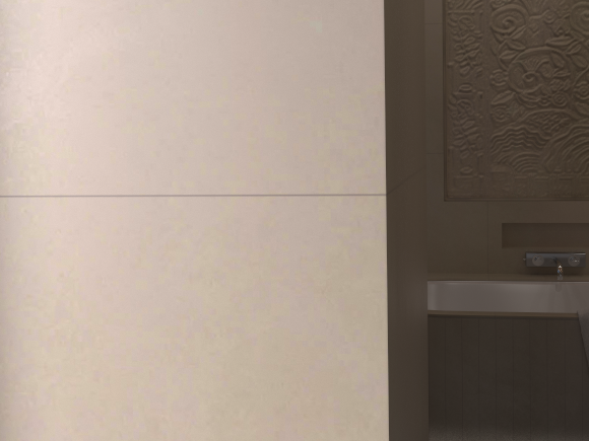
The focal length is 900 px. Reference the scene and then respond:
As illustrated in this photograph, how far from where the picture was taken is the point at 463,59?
439cm

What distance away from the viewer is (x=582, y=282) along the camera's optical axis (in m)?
4.21

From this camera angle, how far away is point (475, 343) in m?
3.43

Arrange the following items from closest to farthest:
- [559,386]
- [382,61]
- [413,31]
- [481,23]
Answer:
[382,61] < [413,31] < [559,386] < [481,23]

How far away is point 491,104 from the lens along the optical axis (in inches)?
173

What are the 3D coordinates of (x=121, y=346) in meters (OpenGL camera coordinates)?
(-0.17, -0.12, -0.89)

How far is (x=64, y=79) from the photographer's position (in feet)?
2.89

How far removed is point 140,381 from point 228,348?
96 mm

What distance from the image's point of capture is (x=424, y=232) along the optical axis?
1.56 metres

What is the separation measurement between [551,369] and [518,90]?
155 centimetres

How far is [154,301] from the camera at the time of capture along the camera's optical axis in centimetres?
88

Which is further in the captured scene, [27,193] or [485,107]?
[485,107]

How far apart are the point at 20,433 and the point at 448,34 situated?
380 cm

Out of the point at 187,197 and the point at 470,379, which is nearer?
the point at 187,197

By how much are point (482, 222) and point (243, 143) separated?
3.71 metres

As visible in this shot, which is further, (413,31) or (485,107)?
(485,107)

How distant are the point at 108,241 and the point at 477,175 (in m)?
3.72

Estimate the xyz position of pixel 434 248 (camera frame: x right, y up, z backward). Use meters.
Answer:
(0.70, -0.14, -4.48)

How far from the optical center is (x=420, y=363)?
1407 mm

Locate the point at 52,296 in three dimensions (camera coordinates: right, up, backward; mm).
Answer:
(-239, -75, -904)

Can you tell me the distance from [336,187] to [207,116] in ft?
0.46

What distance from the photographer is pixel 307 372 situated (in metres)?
0.86

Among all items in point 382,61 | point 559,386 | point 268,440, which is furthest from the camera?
point 559,386
